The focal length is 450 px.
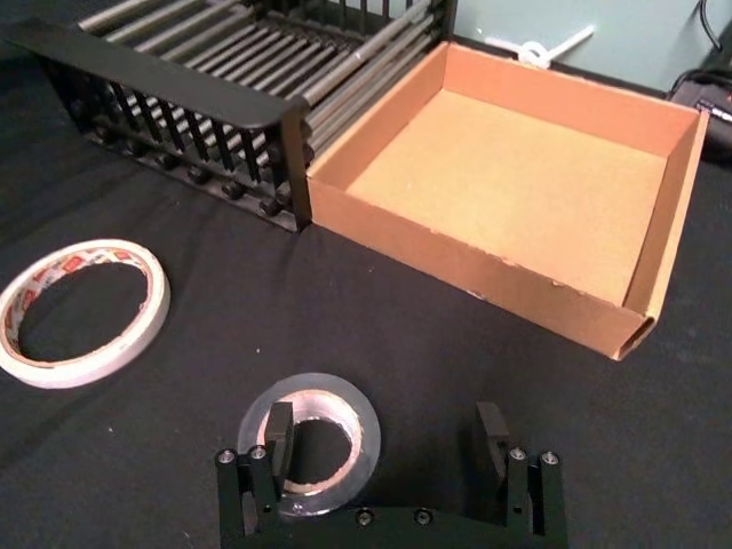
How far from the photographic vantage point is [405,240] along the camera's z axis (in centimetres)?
26.0

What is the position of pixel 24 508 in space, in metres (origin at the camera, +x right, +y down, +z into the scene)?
(-0.149, 0.098, 0.194)

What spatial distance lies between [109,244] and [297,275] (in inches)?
4.69

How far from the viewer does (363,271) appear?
272 millimetres

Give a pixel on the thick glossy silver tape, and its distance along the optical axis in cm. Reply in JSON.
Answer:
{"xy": [310, 435], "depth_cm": 21.2}

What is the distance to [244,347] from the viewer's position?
0.791 feet

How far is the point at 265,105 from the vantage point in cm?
22.5

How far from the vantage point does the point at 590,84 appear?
332 millimetres

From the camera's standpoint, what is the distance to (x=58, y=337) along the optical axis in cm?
24.6

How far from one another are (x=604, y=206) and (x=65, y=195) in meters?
0.377

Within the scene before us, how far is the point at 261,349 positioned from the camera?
240 millimetres

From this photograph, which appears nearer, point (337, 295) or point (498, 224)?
point (337, 295)

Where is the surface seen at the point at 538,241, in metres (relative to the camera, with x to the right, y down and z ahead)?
(0.107, -0.025, 0.284)

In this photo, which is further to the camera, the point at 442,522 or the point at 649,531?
the point at 649,531

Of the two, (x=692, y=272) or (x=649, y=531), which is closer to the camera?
(x=649, y=531)

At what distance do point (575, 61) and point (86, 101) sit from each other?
42.2 centimetres

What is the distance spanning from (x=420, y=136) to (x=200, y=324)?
0.715 feet

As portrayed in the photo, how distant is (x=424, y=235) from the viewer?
248 millimetres
